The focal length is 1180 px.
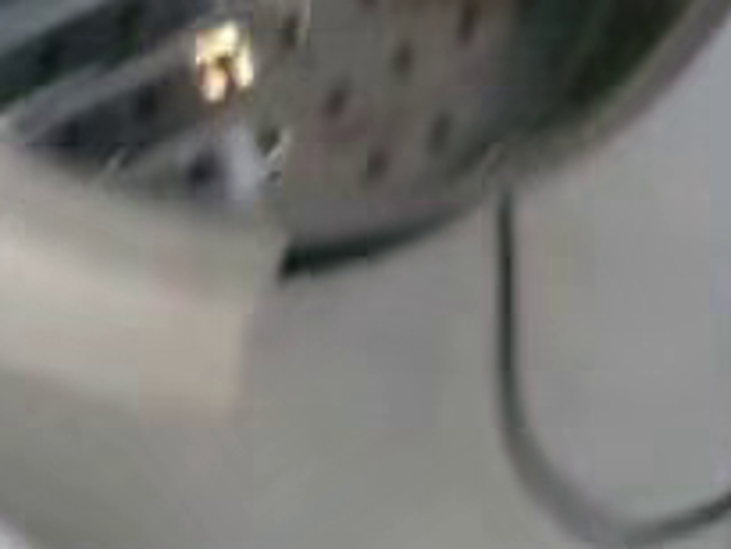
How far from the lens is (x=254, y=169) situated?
1.088ft

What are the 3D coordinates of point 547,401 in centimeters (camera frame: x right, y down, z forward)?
(7.8, 5.6, 51.9)

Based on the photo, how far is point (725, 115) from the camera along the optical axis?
579mm

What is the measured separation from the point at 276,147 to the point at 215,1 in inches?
1.72

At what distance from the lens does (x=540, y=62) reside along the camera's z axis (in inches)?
14.33

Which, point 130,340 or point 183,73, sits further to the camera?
point 183,73

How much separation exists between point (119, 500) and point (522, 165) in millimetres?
238

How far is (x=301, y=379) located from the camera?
1.570 ft

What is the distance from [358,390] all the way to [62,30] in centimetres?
21.8

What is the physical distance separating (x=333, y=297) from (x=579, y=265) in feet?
0.386

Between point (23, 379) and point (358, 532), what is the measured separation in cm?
14.9

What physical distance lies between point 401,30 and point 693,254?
253 mm

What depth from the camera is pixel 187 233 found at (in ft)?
0.855

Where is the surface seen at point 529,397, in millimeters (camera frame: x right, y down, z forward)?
(70, 54, 516)

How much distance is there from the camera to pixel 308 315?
484mm

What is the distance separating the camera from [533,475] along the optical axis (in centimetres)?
50.9

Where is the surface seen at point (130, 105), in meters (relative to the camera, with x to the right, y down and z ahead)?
(-0.064, -0.045, 0.321)

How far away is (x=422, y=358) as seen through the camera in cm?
50.0

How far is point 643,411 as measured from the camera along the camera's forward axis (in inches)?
21.09
